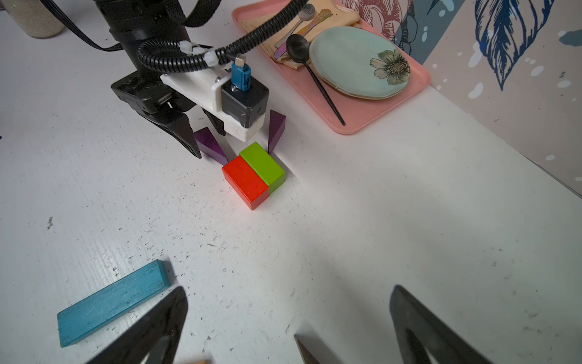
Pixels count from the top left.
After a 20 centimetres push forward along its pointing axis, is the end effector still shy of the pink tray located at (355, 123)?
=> yep
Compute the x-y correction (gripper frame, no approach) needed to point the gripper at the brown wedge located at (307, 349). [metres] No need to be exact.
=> 0.02 metres to the right, 0.15 metres down
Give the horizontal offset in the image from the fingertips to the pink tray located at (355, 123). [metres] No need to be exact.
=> 0.11 metres to the right
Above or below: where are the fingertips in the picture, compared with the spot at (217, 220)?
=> below
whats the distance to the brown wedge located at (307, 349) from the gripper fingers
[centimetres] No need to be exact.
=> about 16 centimetres
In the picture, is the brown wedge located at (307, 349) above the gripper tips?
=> nope
